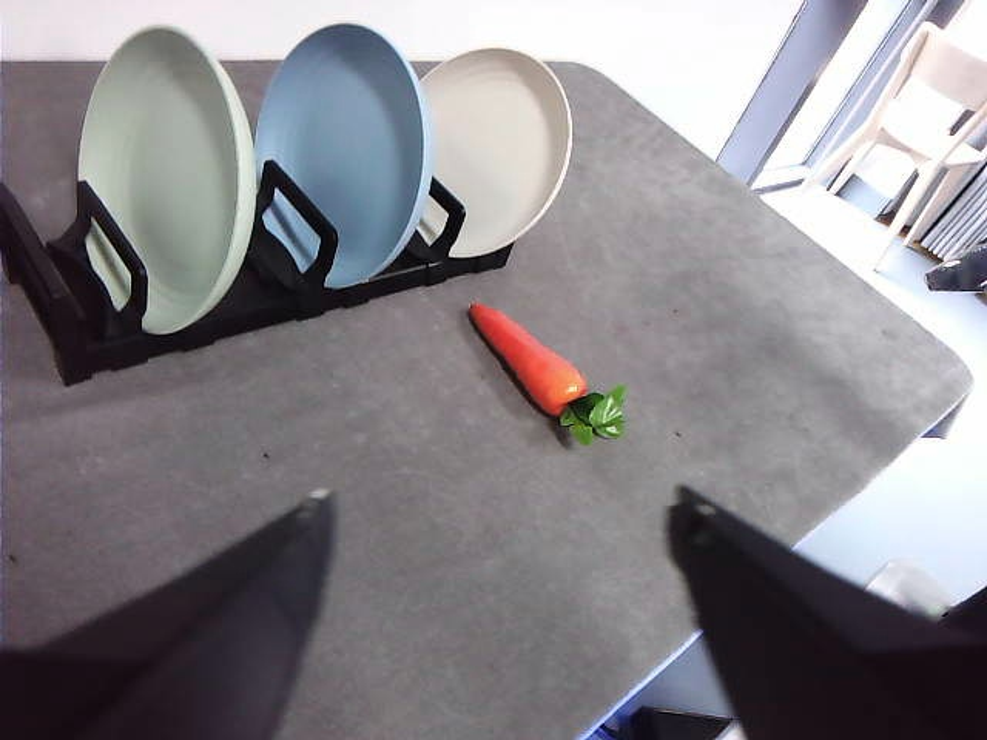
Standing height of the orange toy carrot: 4.4 cm
